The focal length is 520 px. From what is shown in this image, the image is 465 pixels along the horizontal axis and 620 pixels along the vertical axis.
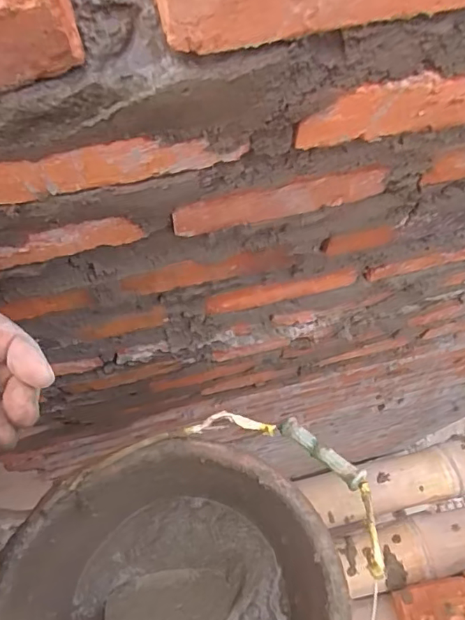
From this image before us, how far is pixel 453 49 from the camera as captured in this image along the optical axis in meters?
0.280

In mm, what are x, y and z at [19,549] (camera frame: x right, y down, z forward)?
(-169, 191, 399)

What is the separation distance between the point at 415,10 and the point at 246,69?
0.271ft

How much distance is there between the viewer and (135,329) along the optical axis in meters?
0.505

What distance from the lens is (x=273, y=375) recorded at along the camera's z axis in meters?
0.758

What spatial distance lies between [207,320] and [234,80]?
0.300 metres

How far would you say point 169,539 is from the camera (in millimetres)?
518

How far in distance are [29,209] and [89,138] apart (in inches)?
2.56

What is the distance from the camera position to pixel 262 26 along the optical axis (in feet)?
0.785

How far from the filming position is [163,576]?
0.507 metres

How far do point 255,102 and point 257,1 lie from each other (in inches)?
2.01

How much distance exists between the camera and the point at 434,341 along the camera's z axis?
82.2 centimetres

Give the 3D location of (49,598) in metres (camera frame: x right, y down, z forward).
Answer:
(-0.164, 0.260, 0.448)

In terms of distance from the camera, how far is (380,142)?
32.8 centimetres

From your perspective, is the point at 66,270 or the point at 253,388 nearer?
the point at 66,270

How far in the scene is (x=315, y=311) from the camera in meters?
0.578

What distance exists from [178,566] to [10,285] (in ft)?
1.087

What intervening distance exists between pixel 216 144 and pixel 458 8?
0.133 m

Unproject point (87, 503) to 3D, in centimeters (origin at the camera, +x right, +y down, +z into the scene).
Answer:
(-12.2, 16.5, 42.7)

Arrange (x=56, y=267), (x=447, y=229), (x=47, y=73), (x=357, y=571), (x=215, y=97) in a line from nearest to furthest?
(x=47, y=73) → (x=215, y=97) → (x=56, y=267) → (x=447, y=229) → (x=357, y=571)

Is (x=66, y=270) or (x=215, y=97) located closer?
(x=215, y=97)

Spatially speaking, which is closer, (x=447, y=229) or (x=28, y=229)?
(x=28, y=229)

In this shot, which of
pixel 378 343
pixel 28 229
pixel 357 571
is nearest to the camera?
pixel 28 229
